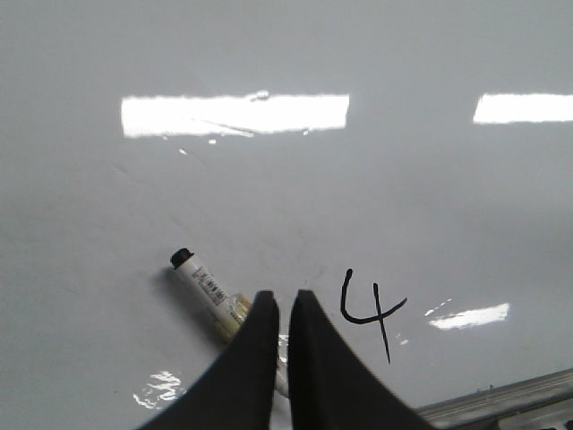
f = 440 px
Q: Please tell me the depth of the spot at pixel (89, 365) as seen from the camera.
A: 0.265 m
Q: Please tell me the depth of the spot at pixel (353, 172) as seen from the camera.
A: 0.355 m
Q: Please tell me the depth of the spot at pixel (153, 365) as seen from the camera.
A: 0.276 m
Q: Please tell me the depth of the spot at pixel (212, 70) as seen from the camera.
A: 0.328 m
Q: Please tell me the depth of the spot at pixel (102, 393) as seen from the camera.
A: 0.264 m
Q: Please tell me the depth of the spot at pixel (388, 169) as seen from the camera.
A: 0.368 m
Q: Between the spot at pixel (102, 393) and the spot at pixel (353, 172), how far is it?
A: 0.231 m
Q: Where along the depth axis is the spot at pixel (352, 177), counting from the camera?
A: 0.354 m
